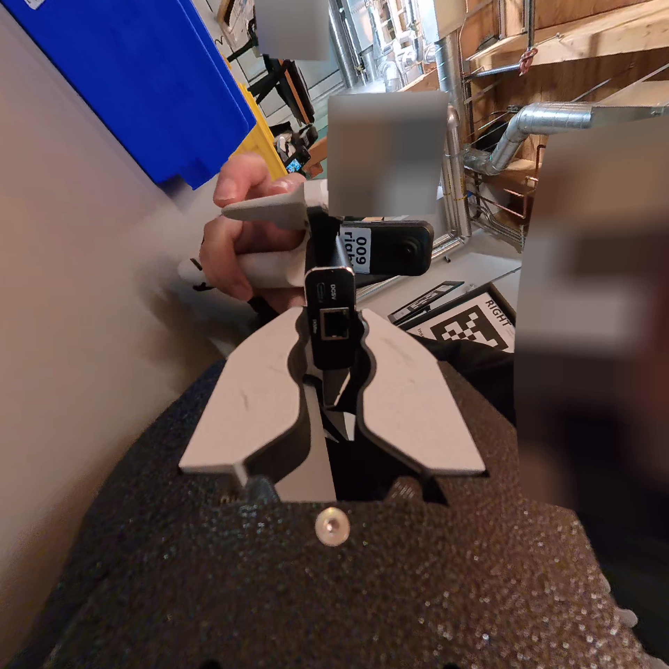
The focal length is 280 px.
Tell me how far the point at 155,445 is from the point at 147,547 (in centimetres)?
2.5

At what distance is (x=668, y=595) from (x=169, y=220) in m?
0.527

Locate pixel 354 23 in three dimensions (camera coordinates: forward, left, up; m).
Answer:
(4.452, -0.323, 4.938)

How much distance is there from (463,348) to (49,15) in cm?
51.9

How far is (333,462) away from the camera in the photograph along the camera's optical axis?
0.354 meters

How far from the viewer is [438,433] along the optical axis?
0.069 metres

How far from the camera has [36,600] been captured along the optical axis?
0.268 ft

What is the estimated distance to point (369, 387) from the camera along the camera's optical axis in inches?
3.26

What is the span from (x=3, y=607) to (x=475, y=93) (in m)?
4.465

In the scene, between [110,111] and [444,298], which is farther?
[444,298]

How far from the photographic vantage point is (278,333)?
106 millimetres

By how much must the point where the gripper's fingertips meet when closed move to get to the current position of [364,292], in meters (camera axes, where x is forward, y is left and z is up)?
(3.978, -0.443, 0.606)

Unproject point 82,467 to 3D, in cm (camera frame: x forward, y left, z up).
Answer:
(10.7, 9.6, -5.1)

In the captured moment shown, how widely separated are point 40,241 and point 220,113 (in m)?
0.174

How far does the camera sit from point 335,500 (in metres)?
0.298

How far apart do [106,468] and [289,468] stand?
9.3cm

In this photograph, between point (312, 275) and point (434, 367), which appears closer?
point (434, 367)

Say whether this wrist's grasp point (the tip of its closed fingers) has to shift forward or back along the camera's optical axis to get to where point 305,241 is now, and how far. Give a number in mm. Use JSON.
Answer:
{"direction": "forward", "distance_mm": 54}

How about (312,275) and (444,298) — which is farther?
(444,298)

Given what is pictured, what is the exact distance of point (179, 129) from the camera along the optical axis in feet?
0.773

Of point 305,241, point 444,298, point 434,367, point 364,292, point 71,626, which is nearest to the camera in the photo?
point 71,626

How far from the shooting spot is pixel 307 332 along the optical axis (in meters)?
0.124

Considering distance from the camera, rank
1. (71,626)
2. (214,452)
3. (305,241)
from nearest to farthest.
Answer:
(71,626) < (214,452) < (305,241)

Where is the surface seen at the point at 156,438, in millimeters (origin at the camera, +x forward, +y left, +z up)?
(68, 43, -25)

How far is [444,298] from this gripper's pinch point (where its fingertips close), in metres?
3.615

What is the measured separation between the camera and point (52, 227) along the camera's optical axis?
14.3cm

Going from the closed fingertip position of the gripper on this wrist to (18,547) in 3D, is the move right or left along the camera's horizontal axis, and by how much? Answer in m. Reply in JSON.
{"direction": "left", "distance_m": 0.093}
